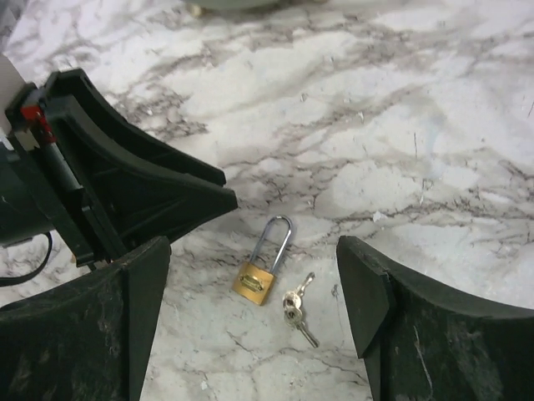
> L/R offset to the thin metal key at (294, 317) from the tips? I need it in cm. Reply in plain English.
Should be 2.7 centimetres to the right.
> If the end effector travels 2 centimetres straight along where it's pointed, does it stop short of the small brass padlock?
Yep.
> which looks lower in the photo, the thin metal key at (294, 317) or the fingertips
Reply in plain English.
In the photo, the thin metal key at (294, 317) appears lower than the fingertips.
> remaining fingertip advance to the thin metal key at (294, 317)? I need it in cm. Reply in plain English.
About 1.1 centimetres.
